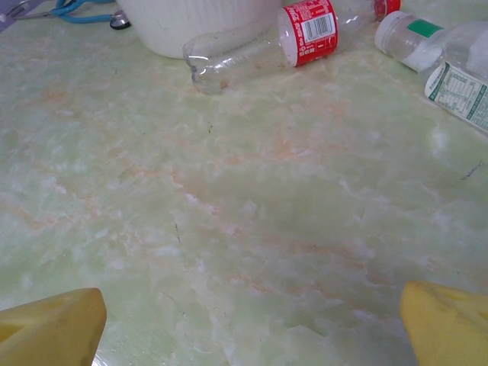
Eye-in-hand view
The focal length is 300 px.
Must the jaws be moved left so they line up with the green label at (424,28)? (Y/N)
N

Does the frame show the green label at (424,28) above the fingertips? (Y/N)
Y

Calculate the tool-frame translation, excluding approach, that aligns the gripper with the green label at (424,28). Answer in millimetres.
right 169 mm; up 89 mm

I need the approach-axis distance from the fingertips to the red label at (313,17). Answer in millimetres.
277 mm

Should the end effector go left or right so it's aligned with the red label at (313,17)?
right

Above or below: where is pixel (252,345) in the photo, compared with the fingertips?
below

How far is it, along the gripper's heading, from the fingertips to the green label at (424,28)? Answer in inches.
9.8 in

